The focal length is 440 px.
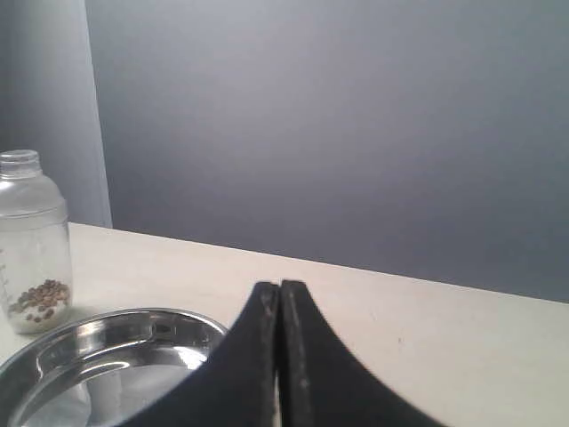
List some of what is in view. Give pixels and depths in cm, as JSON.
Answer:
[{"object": "bottle", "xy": [35, 245], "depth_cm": 42.4}, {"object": "dish", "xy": [99, 357], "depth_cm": 38.7}]

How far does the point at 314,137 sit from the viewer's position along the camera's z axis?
0.75m

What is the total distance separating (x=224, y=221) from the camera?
87.0 centimetres

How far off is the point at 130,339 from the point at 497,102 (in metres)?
0.56

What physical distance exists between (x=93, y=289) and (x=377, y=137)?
0.47 m

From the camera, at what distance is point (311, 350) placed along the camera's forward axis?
82 millimetres

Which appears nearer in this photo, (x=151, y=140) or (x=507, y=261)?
(x=507, y=261)

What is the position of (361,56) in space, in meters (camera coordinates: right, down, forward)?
(0.120, -0.215, 0.679)

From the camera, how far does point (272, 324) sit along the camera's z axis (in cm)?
9.2

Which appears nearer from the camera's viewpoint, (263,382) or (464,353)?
(263,382)

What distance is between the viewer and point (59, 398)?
34.7 centimetres

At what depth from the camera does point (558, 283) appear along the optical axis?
2.209ft

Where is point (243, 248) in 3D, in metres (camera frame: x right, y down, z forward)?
(-0.080, 0.105, 0.868)

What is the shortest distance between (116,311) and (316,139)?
1.467 feet

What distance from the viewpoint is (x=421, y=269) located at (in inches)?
29.30

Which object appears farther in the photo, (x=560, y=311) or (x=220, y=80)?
(x=220, y=80)

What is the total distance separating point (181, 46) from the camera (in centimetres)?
79.8

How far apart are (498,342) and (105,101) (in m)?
0.81
